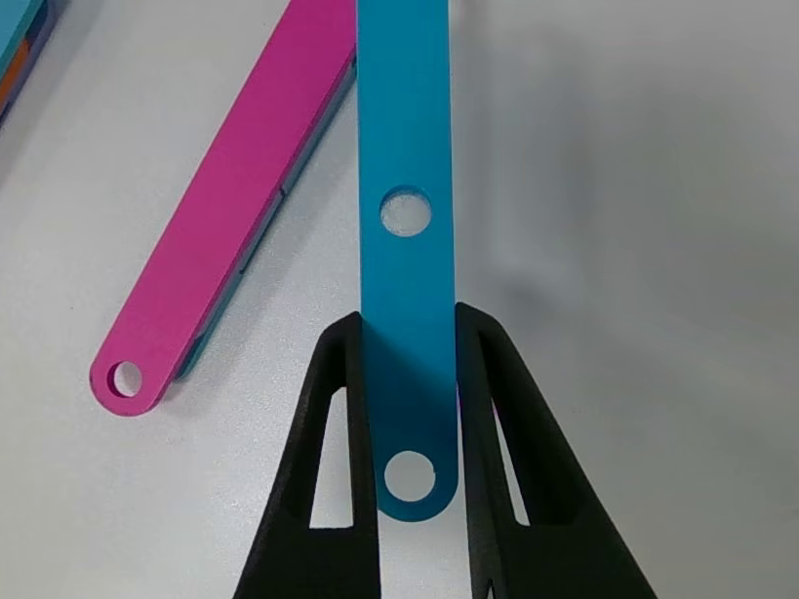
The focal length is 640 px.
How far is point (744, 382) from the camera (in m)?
0.153
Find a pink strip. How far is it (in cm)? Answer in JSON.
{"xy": [299, 69], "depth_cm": 15.3}
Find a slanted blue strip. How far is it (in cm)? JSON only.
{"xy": [390, 96], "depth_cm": 12.2}
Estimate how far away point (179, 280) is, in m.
0.159
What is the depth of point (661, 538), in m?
0.157
